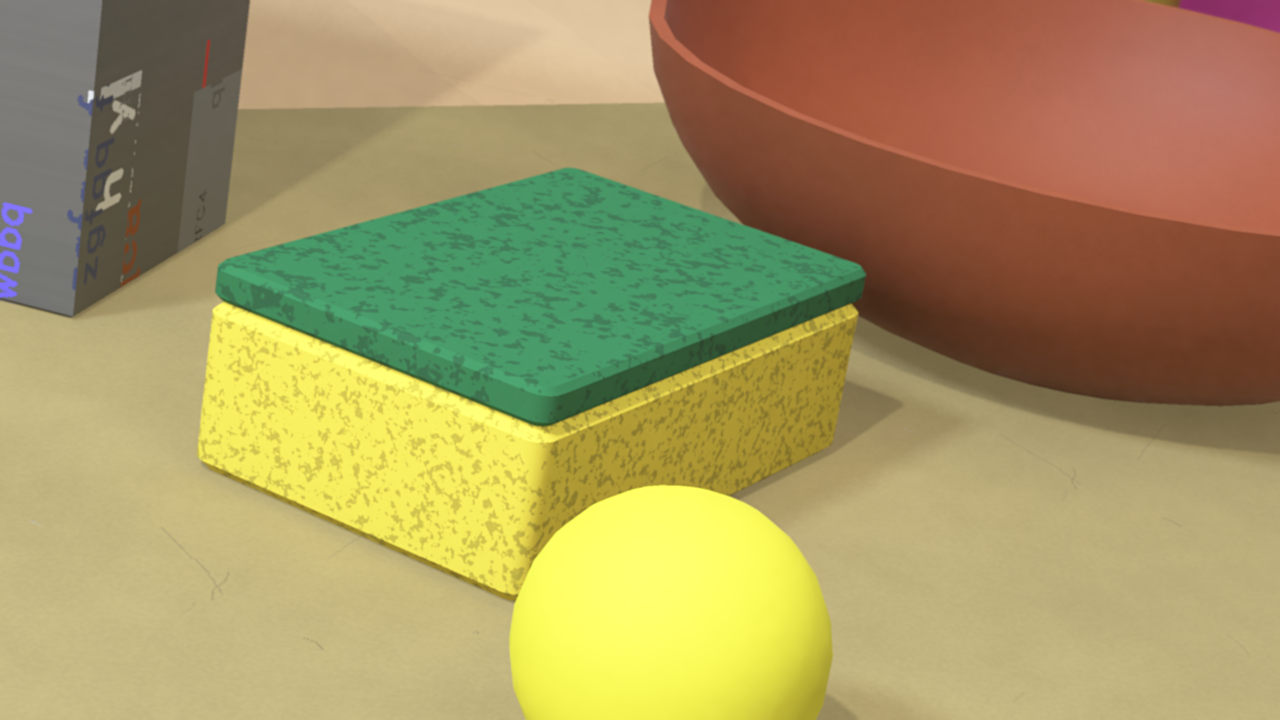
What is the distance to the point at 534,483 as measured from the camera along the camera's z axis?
375mm

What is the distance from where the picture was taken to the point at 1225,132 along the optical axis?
1.970ft

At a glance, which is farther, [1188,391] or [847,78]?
[847,78]

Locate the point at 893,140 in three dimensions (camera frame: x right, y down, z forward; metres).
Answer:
(0.056, -0.048, 0.593)

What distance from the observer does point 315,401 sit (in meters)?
0.392

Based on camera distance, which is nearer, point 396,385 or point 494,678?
point 494,678

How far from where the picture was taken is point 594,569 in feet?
1.042

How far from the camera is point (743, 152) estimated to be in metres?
0.478

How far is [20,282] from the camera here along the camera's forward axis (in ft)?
1.504

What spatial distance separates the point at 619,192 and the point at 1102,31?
0.620ft

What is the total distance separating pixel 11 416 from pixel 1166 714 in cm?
18.0

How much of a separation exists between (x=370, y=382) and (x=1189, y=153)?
0.897ft

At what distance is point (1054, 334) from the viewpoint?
0.462 meters

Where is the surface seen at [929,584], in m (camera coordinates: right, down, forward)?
(0.044, 0.034, 0.412)

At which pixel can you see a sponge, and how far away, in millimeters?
(520, 365), 377 millimeters

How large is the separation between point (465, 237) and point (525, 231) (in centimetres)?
1.2

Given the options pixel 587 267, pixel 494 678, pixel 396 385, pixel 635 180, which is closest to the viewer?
pixel 494 678

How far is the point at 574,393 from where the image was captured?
0.374m
